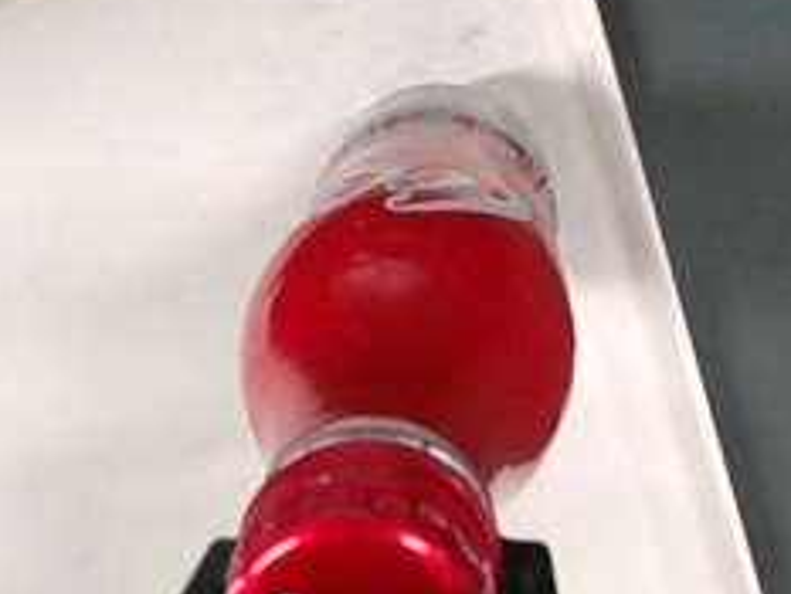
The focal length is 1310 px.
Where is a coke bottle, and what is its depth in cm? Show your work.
Position in the image: (405, 327)
Edges: (246, 403), (554, 425)
Span in pixels = √((554 − 246)² + (425 − 403)²) = 309 px
Physical span ≈ 4.5 cm
Distance = focal length × physical span ÷ span in pixels = 1310 × 4.5 ÷ 309 = 19.1 cm
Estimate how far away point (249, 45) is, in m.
0.33
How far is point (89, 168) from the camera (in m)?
0.34
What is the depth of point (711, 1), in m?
0.31
